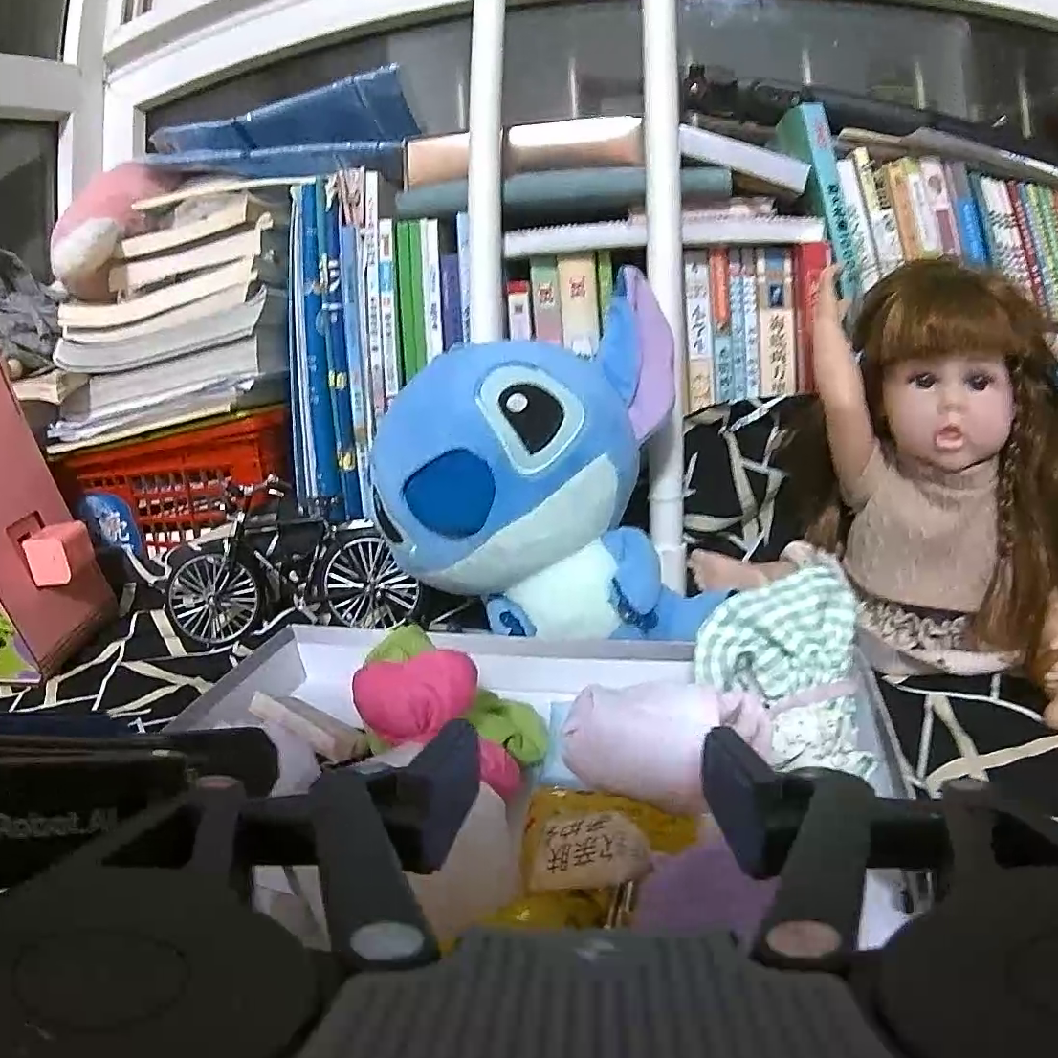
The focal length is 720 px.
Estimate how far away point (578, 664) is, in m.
0.337
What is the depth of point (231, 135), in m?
0.466
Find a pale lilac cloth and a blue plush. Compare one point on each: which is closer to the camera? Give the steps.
Pale lilac cloth: pixel (630, 742), depth ≈ 21.9 cm
Blue plush: pixel (508, 449), depth ≈ 31.6 cm
Depths: 21.9 < 31.6
Answer: pale lilac cloth
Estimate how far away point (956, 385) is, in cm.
29.9
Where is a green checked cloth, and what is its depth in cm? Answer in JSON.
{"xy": [779, 643], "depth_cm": 26.7}
